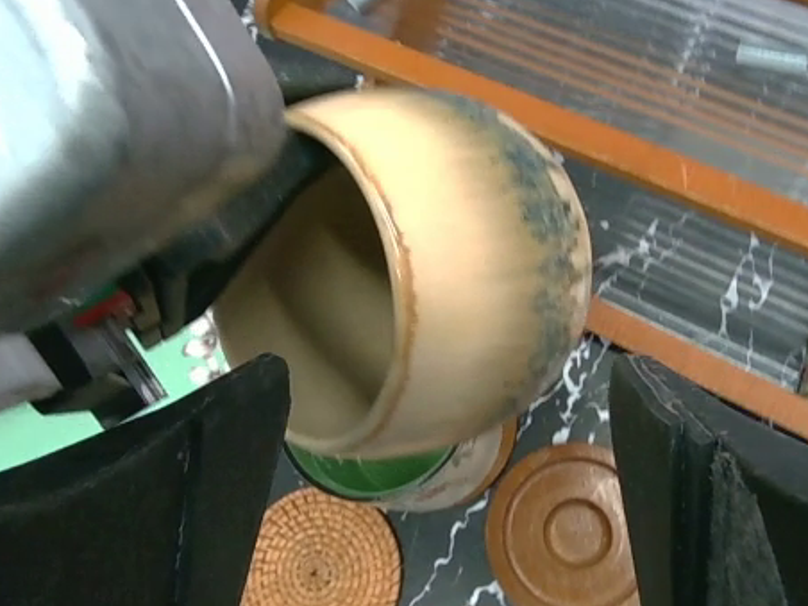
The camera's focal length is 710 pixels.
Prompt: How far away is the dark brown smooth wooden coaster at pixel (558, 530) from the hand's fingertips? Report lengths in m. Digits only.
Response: 0.306

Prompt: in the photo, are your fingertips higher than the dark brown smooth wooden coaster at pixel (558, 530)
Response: yes

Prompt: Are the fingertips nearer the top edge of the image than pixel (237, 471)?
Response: yes

